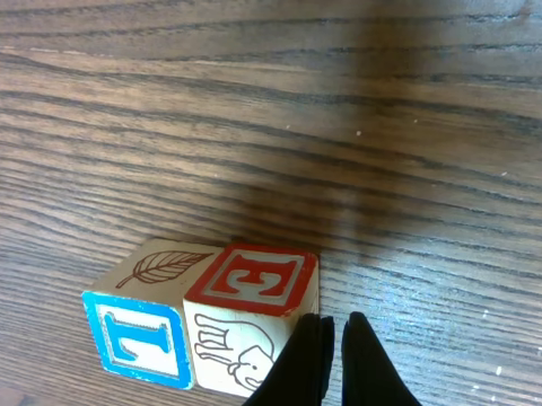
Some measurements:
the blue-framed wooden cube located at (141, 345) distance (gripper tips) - 5.0 cm.
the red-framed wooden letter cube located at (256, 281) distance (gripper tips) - 2.1 cm.
